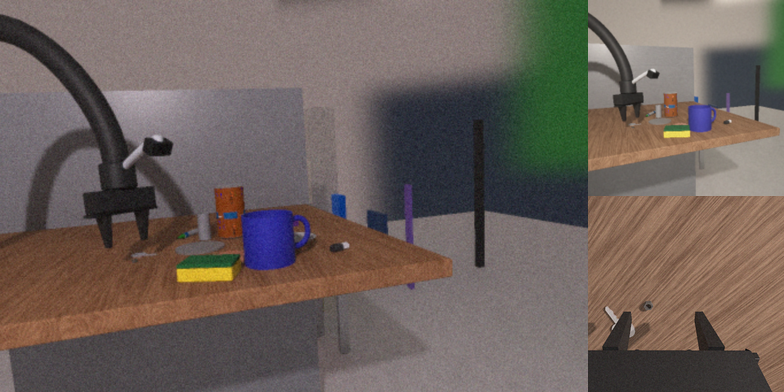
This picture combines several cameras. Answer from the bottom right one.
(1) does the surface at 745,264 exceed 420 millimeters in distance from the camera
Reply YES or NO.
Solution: NO
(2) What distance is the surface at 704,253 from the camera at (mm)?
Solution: 201
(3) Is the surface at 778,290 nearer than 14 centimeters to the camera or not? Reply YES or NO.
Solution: NO
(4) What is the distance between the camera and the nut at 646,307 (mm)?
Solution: 219
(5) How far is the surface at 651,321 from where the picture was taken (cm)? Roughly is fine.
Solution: 23
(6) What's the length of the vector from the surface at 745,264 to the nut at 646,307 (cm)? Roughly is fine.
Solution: 12
